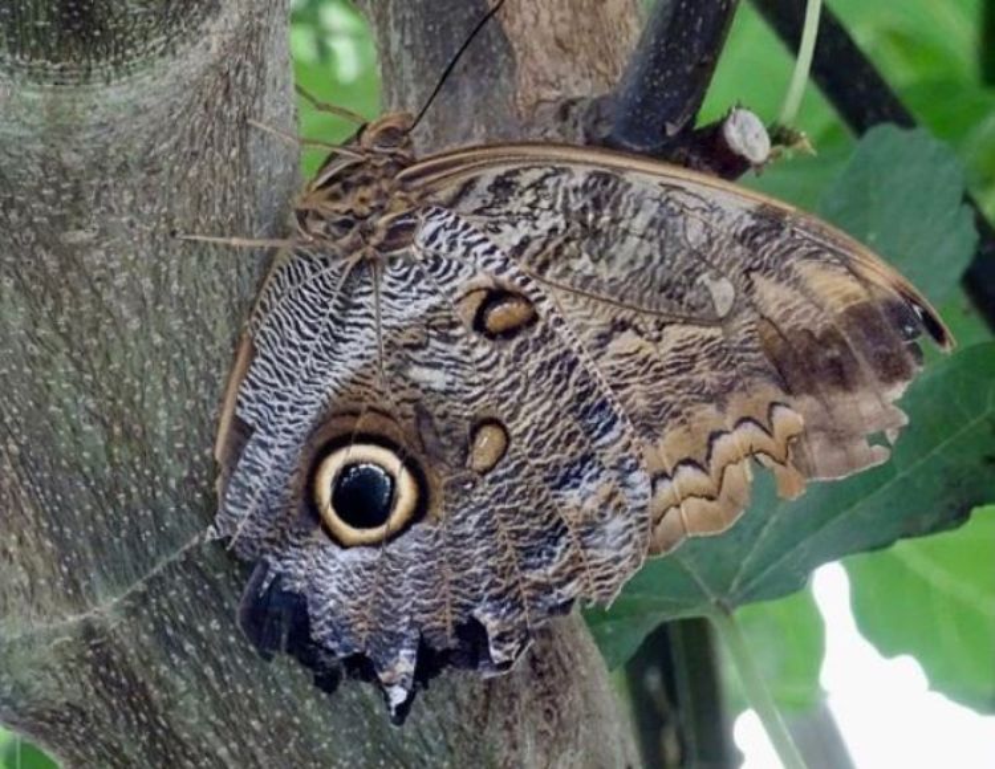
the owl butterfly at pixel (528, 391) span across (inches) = 3.5
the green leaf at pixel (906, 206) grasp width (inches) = 1.0
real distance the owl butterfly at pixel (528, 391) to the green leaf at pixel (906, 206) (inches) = 3.9
